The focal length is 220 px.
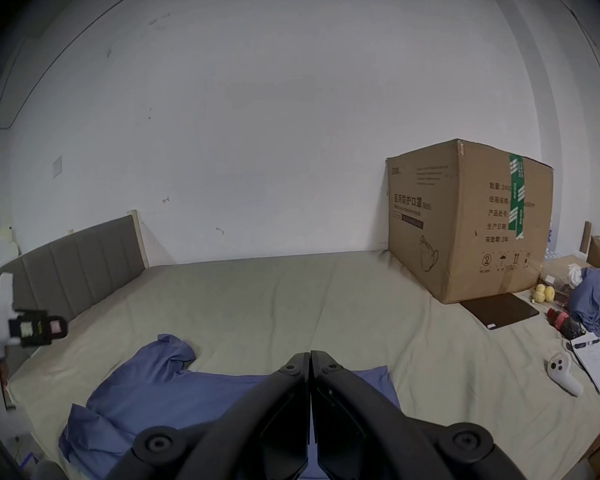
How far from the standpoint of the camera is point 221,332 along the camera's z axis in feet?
1.76

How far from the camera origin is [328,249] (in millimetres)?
1174

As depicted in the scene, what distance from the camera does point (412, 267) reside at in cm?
81.4

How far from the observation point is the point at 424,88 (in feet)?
2.96

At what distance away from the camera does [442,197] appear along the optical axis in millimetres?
568

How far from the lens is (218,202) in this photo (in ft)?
3.71

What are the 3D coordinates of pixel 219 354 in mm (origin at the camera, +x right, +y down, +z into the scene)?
(-196, 268, 449)

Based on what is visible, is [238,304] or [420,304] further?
[238,304]

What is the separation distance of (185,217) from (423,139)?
4.617 feet

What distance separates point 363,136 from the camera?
1016 mm

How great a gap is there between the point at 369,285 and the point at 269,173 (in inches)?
29.04

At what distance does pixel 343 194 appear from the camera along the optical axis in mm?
1098

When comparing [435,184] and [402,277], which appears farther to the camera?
[402,277]

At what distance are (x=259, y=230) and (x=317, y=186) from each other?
0.38 metres

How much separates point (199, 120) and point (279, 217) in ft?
2.37

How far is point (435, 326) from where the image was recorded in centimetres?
46.6

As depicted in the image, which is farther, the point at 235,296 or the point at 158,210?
the point at 158,210

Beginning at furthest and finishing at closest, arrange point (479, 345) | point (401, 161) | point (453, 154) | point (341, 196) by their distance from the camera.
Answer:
point (341, 196) → point (401, 161) → point (453, 154) → point (479, 345)

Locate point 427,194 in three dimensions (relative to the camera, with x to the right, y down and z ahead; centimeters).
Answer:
(43.8, -16.5, 65.9)

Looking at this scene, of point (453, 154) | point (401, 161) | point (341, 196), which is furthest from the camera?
point (341, 196)

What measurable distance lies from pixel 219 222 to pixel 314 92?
855 mm

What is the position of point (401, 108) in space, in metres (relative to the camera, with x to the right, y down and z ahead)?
(0.530, -0.723, 0.956)

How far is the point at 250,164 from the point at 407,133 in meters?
0.85
